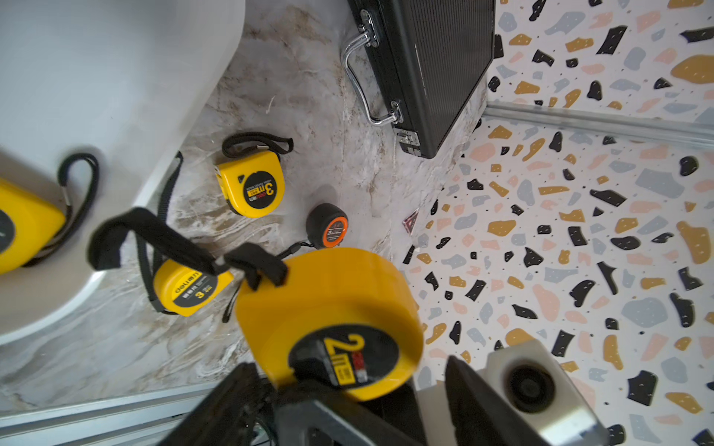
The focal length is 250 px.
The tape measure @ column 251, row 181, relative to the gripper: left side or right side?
left
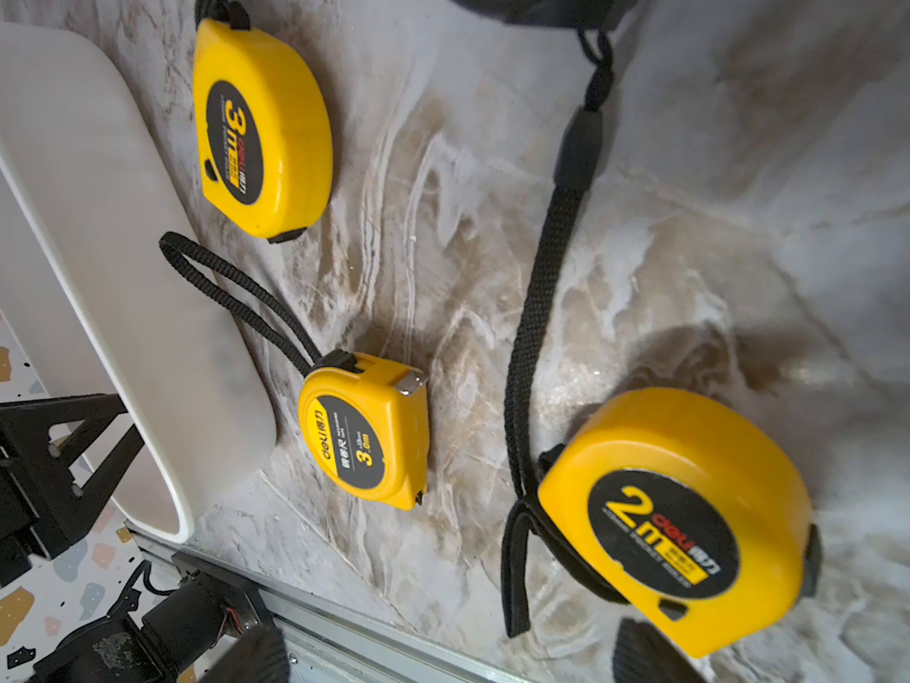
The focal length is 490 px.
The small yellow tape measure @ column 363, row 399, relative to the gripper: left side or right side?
left
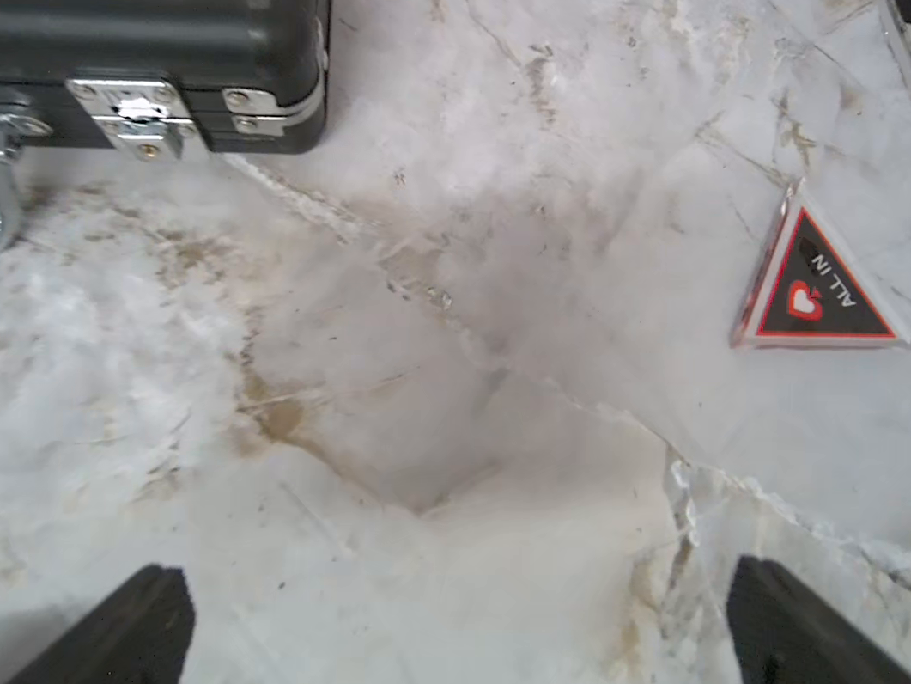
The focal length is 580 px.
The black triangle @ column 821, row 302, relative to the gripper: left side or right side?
right
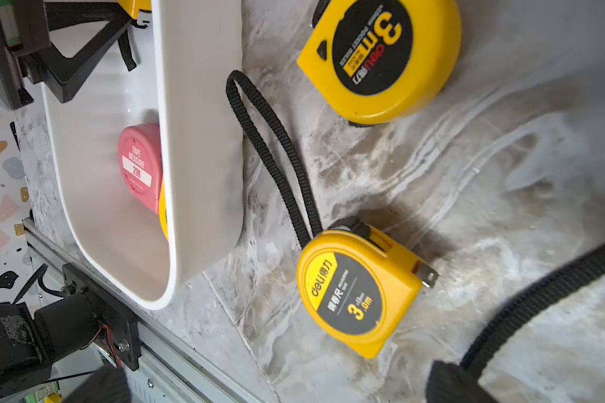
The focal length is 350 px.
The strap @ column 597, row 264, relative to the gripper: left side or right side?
right
